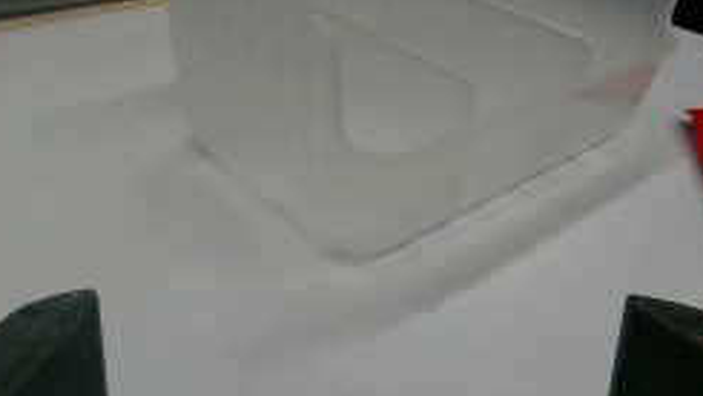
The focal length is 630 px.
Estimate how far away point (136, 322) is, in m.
0.22
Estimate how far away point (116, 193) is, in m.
0.27
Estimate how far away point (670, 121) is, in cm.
35.6
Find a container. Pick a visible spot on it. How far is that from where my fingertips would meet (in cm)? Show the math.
Where the fingertips would meet: at (349, 331), depth ≈ 11.4 cm
Container: at (403, 73), depth ≈ 24.8 cm
Ahead = object depth - fingertip depth = 24.8 - 11.4 = 13.4 cm
Right of the fingertips ≈ 3.3 cm
Down from the fingertips ≈ -9.4 cm
Straight-line distance = sqrt(ahead^2 + right^2 + down^2) = sqrt(13.4^2 + 3.3^2 + (-9.4)^2) = 16.7 cm
